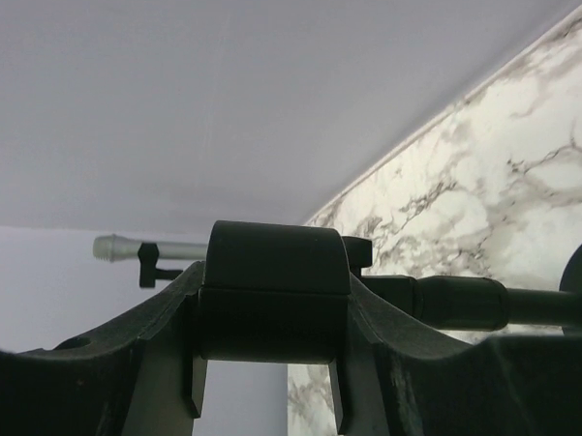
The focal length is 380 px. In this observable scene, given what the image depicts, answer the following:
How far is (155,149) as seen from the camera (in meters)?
0.51

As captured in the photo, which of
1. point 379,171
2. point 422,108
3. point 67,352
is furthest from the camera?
point 379,171

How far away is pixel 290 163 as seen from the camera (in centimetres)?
55.4

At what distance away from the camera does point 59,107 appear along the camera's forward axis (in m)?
0.41

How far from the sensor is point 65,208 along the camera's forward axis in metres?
0.72

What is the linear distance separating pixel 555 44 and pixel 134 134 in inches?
17.12

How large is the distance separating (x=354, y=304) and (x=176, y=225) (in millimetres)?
797

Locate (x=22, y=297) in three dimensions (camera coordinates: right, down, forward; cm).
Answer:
(-55.8, 16.5, 77.4)

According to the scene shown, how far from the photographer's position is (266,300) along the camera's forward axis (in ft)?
0.33

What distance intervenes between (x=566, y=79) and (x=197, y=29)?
281 mm

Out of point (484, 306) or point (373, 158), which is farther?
point (373, 158)

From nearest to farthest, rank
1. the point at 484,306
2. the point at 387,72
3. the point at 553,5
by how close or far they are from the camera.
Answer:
the point at 484,306, the point at 553,5, the point at 387,72

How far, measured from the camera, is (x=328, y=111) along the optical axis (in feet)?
1.39

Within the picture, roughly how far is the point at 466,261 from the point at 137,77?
35.7 cm

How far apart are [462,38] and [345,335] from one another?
0.31 m

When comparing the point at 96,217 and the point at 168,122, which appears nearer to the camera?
the point at 168,122

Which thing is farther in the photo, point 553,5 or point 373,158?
point 373,158

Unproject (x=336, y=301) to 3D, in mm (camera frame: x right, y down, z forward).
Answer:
(12, 22, 101)

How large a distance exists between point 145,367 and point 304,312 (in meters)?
0.04

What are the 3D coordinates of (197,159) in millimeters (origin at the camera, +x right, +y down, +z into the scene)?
(-134, -83, 542)

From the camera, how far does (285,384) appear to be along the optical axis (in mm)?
866

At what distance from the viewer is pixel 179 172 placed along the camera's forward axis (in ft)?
1.91

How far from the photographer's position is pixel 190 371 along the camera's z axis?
104mm
